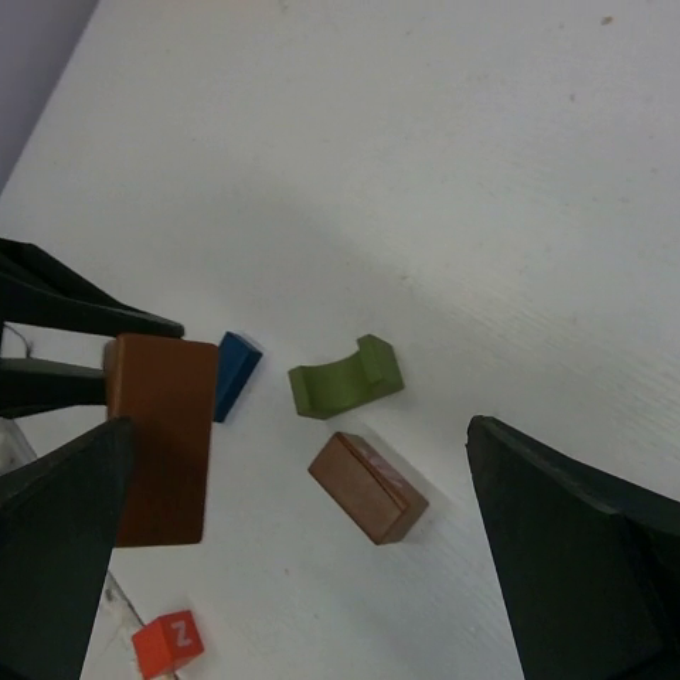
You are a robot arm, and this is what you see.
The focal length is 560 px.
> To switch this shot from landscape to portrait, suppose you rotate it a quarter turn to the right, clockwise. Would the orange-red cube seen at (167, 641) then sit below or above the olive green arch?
above
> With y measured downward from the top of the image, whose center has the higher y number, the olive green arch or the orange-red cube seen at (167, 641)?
the orange-red cube
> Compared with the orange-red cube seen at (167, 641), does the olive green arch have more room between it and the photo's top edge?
no
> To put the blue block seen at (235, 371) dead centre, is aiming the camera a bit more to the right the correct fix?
no
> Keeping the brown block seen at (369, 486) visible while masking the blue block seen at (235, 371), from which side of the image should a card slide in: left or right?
left
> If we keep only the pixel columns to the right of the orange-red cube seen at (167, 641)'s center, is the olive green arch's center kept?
yes
